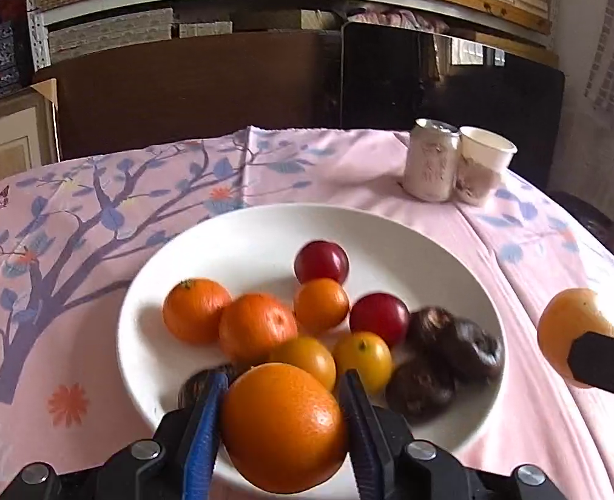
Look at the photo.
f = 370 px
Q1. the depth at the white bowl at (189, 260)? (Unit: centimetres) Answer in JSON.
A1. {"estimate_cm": 27.9}

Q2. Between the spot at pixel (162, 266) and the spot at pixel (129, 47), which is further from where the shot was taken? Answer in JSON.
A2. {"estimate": "spot at pixel (129, 47)"}

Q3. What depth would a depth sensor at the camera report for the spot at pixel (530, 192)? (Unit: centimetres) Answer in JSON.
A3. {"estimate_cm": 47.4}

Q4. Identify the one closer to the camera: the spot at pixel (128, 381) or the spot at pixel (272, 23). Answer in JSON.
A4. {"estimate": "spot at pixel (128, 381)"}

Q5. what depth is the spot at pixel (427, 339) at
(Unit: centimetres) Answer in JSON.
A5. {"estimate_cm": 22.8}

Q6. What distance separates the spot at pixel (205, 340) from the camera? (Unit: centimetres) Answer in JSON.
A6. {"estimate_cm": 22.4}

